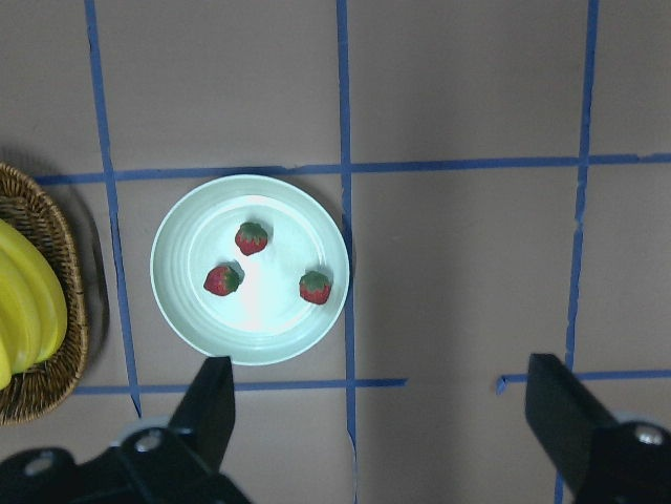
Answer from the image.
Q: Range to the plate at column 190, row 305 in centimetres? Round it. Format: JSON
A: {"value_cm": 51}
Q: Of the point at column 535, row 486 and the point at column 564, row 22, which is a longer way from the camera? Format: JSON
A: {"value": "point at column 535, row 486"}
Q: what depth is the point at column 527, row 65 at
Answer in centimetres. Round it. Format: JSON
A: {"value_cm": 47}
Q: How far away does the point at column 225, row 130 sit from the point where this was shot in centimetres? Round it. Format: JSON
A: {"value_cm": 49}
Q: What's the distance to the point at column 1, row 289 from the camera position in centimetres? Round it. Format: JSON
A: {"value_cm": 44}
